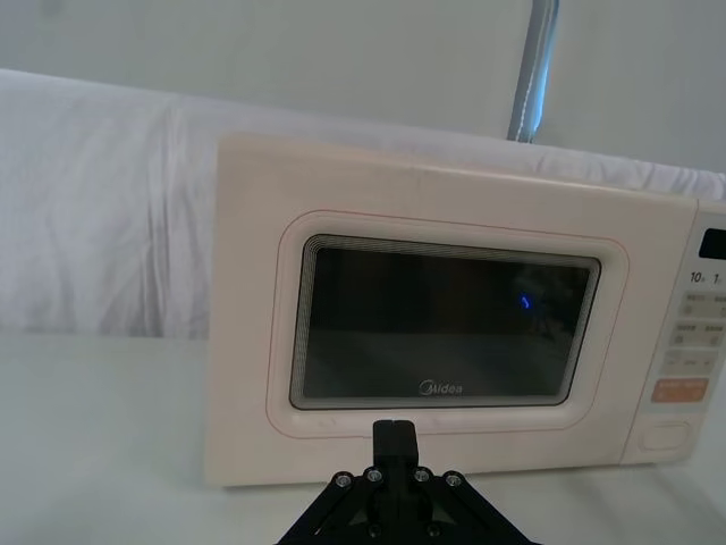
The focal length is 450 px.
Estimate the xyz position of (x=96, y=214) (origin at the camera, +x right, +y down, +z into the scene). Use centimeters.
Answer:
(-35.0, -7.7, 57.9)

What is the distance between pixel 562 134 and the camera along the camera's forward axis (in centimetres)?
96.7

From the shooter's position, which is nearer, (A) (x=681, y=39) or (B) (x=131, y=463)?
(B) (x=131, y=463)

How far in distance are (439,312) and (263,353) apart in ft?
0.41

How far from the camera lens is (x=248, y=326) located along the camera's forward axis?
280mm

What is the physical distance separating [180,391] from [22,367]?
169mm

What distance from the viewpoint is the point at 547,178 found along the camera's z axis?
12.03 inches

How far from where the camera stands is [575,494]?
36.5 centimetres

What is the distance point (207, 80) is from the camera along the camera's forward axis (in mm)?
816

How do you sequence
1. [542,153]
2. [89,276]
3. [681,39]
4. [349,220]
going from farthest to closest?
[681,39] > [542,153] > [89,276] > [349,220]

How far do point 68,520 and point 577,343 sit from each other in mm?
384

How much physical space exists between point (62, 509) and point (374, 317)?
24.6 cm

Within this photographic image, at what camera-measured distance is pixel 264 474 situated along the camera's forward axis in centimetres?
31.5

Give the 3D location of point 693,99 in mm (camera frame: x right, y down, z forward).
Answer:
(725, -385, 987)

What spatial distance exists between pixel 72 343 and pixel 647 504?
0.61 metres

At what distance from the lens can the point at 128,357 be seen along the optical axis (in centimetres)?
50.8

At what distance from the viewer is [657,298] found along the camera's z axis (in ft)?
1.16

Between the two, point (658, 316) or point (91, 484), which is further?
point (658, 316)

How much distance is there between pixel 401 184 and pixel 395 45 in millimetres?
694

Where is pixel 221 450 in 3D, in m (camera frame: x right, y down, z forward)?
(-0.097, 0.119, 0.301)

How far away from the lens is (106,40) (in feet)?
2.53

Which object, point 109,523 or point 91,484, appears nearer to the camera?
point 109,523

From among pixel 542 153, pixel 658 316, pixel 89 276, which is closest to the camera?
pixel 658 316
